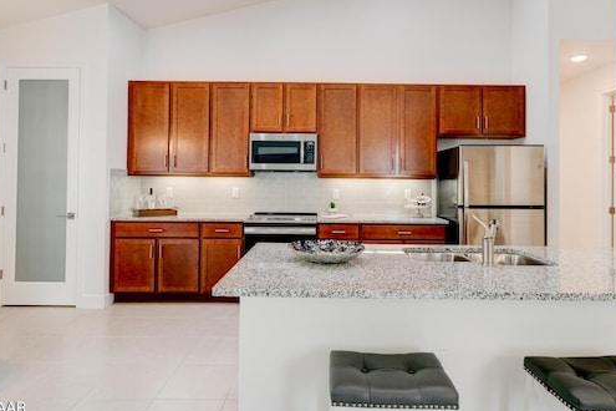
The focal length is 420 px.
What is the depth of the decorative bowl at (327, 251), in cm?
207.4
